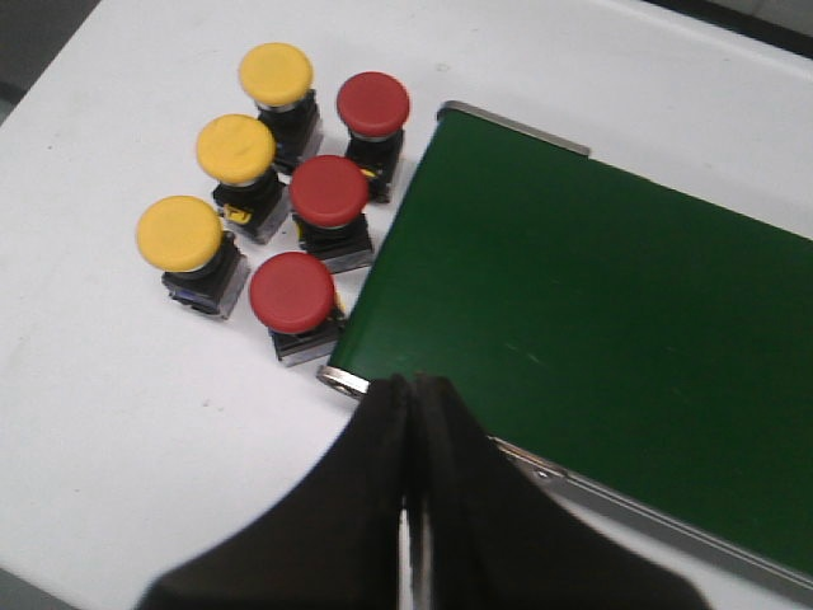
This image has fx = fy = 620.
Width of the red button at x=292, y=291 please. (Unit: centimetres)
About 3.7 cm.
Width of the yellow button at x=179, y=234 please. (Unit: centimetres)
About 3.7 cm.
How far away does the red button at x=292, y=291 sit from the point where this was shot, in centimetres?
About 27.6 cm.
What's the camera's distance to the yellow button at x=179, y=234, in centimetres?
About 28.4 cm.
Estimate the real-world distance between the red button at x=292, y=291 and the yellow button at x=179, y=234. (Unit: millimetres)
About 59 mm.
